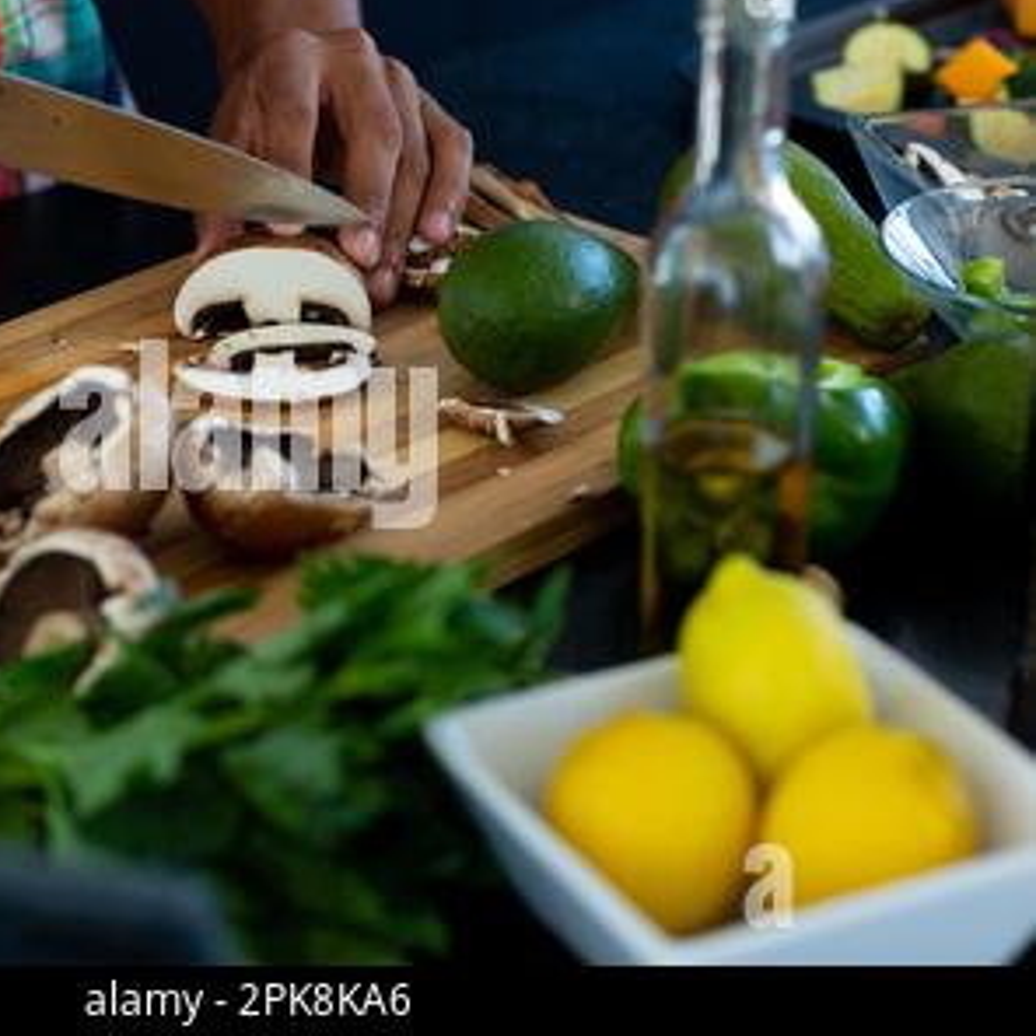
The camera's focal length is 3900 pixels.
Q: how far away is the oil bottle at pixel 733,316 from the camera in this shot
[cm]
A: 128.9 cm
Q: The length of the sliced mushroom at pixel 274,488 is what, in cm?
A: 8.0 cm
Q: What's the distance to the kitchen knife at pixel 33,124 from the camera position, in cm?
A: 164.2 cm
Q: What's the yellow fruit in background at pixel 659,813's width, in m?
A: 0.068 m
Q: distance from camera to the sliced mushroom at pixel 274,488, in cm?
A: 141.1 cm
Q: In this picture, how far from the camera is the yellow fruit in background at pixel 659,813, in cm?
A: 117.3 cm
